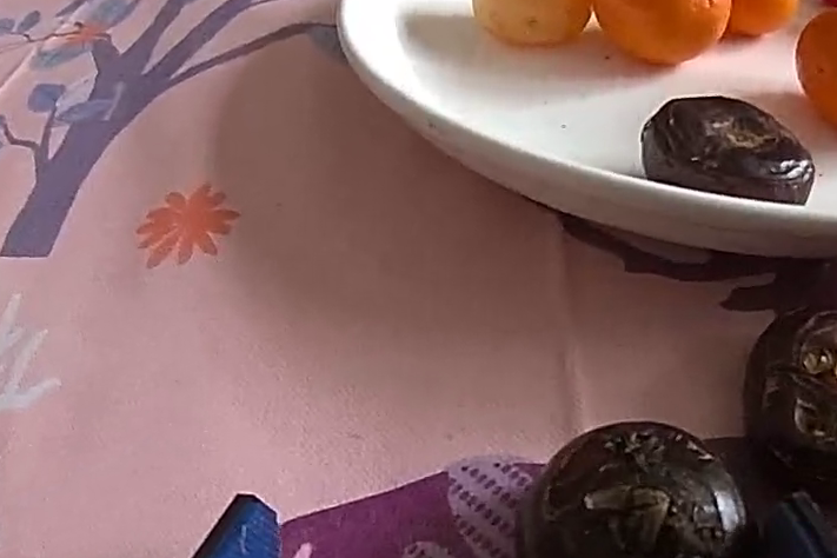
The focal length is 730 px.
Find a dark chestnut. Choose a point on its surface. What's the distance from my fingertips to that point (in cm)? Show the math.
Where the fingertips would meet: pixel (517, 507), depth ~ 13.1 cm
Dark chestnut: pixel (636, 527), depth ~ 10.5 cm
Ahead = object depth - fingertip depth = 10.5 - 13.1 = -2.6 cm
Right of the fingertips ~ 1.8 cm
Down from the fingertips ~ -0.3 cm
Distance = sqrt(ahead**2 + right**2 + down**2) = sqrt((-2.6)**2 + 1.8**2 + (-0.3)**2) = 3.2 cm
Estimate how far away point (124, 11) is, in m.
0.32
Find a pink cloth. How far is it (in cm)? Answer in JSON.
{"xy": [113, 261], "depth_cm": 18.6}
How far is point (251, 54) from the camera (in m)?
0.26
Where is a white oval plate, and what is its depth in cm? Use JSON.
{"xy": [544, 124], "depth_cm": 20.9}
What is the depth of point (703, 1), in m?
0.21
